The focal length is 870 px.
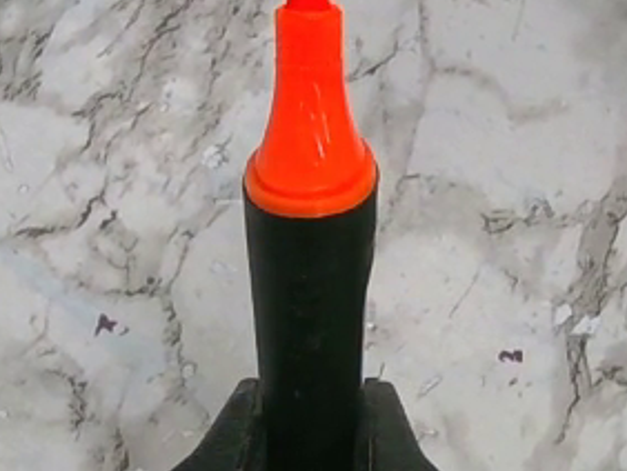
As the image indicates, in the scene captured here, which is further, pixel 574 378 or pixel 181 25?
pixel 574 378

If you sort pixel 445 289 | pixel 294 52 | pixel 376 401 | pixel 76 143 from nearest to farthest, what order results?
pixel 294 52 < pixel 376 401 < pixel 76 143 < pixel 445 289

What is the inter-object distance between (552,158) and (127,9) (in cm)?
15.6

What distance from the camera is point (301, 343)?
0.111 metres

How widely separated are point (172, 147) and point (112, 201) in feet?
0.083

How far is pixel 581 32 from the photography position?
1.083ft

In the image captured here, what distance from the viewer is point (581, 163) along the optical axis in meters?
0.321

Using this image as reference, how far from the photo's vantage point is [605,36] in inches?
13.12

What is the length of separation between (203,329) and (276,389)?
0.157 meters

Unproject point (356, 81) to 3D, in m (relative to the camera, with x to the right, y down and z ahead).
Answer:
(0.015, -0.052, 0.298)

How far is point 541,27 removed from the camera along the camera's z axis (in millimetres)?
325

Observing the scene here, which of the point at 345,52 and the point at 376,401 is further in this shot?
the point at 345,52

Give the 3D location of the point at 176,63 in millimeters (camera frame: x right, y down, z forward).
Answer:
(-43, -54, 281)

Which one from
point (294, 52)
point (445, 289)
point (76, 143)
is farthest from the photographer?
point (445, 289)

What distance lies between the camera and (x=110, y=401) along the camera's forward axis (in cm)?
25.8

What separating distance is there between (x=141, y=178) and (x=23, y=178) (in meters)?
0.034

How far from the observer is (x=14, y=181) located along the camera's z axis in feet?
0.855

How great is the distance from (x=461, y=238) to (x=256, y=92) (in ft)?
0.280

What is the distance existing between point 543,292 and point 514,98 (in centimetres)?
7.1

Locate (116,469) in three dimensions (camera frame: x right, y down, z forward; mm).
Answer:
(-58, 69, 256)

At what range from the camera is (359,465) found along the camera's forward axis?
111 mm

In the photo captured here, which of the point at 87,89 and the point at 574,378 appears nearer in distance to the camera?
the point at 87,89

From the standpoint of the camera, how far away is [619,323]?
1.036 ft
